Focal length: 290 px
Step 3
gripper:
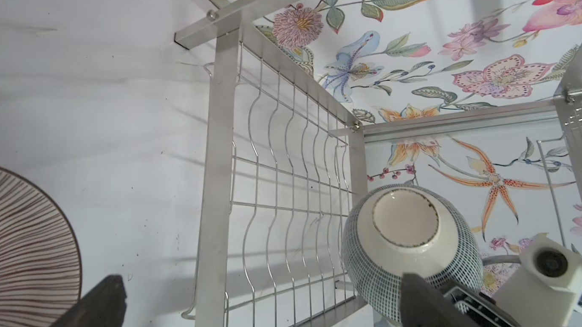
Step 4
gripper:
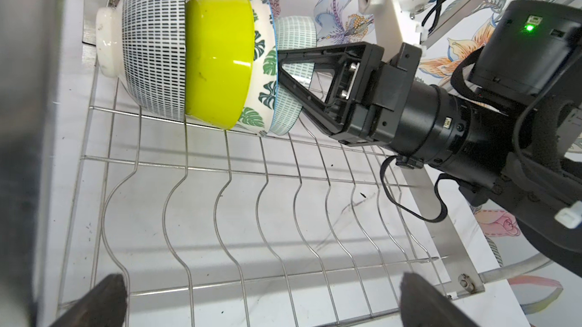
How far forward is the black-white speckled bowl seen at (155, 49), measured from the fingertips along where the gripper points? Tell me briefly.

About 12.7 cm, forward only.

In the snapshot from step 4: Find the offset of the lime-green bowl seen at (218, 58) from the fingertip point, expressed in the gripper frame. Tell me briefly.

Estimate: 2.9 cm left, 3.8 cm up and 14.5 cm forward.

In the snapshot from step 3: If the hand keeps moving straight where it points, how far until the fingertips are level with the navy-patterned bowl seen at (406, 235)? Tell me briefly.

9.7 cm.

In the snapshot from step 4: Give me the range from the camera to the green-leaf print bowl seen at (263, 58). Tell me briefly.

Maybe 21.3 cm.

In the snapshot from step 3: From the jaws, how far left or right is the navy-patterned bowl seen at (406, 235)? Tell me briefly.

Looks like 11.0 cm right.

